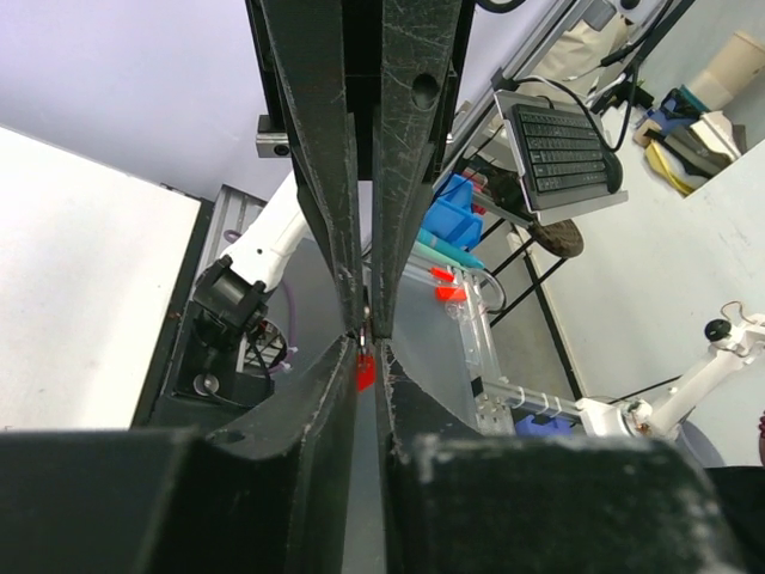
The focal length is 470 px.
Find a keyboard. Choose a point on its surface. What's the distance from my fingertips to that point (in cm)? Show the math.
Where the fingertips would meet: at (364, 346), depth ~ 14.9 cm
Keyboard: at (558, 144), depth ~ 70.1 cm
Ahead = object depth - fingertip depth = 70.1 - 14.9 = 55.2 cm
Right of the fingertips ~ 27.3 cm
Down from the fingertips ~ -23.9 cm
Total distance = sqrt(ahead**2 + right**2 + down**2) = sqrt(55.2**2 + 27.3**2 + (-23.9)**2) = 66.1 cm
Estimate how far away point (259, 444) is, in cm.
6.8
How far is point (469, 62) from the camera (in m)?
0.663
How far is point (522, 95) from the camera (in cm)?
66.0
